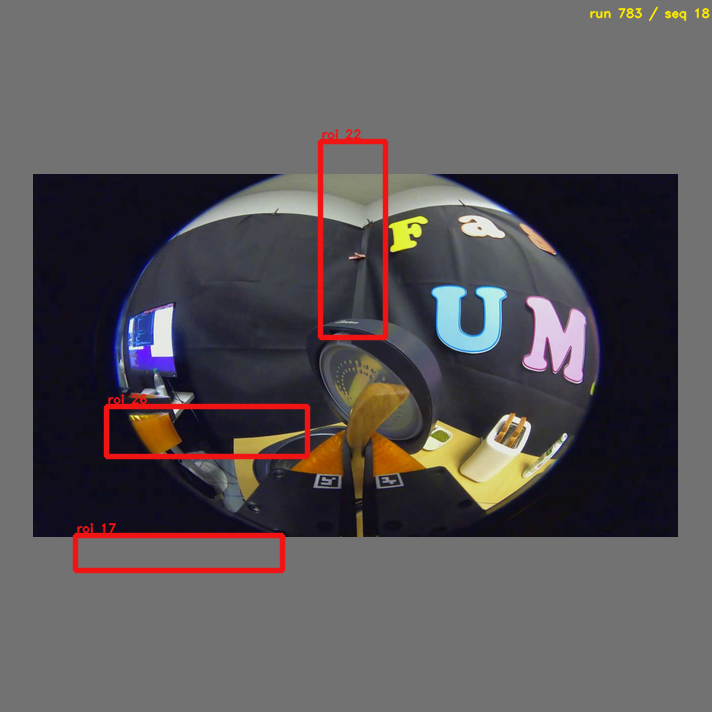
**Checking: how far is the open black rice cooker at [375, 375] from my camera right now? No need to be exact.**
187 mm.

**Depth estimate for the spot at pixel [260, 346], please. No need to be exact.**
833 mm.

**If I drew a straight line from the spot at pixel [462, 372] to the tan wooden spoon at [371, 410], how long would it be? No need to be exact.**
629 mm.

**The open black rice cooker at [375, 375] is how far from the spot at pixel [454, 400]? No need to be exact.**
587 mm.

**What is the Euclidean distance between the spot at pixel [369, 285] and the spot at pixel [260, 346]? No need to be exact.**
784 mm.

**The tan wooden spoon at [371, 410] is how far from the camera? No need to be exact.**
98 mm.

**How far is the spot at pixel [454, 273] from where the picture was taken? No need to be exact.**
515 mm.

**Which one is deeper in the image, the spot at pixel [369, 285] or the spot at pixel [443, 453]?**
The spot at pixel [369, 285].

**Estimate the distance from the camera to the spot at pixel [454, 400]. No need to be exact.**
579 mm.

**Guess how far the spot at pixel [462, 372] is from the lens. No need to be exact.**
559 mm.

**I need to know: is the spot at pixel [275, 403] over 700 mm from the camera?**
Yes.

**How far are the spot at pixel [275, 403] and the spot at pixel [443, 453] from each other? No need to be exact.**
1042 mm.

